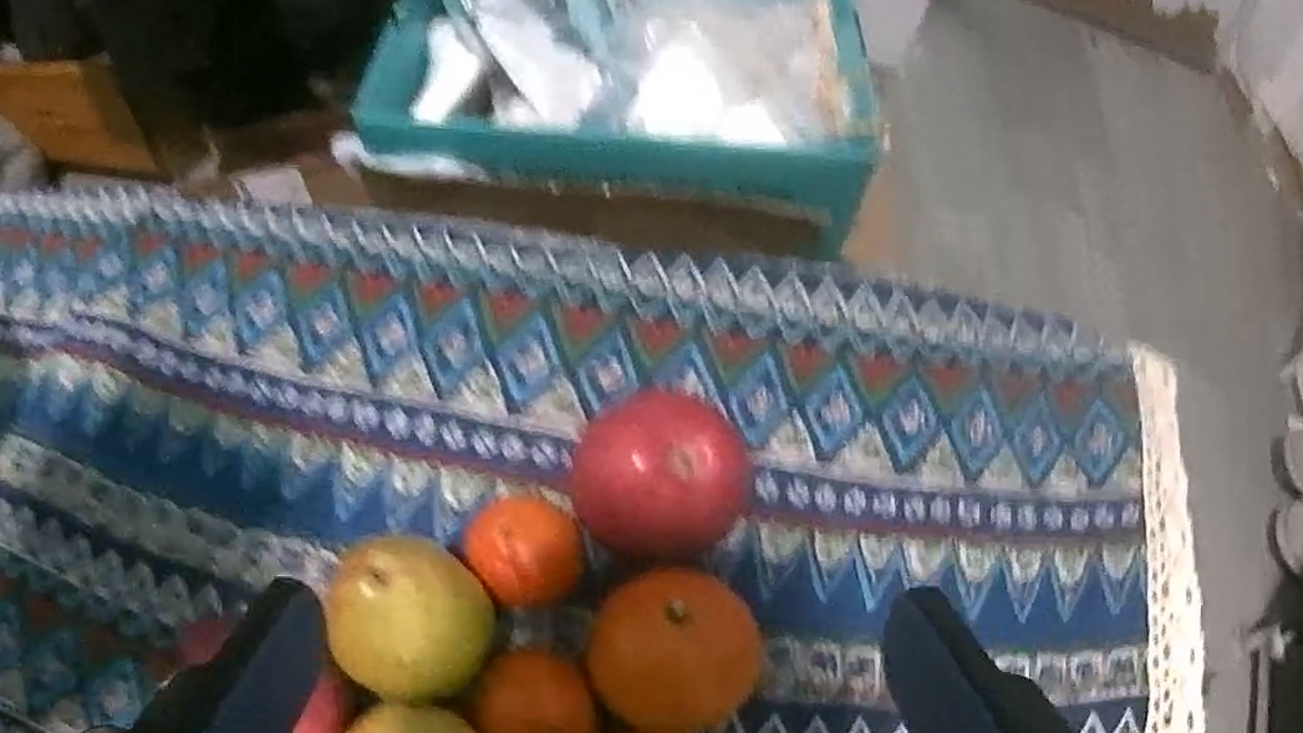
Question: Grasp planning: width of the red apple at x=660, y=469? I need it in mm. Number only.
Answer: 71

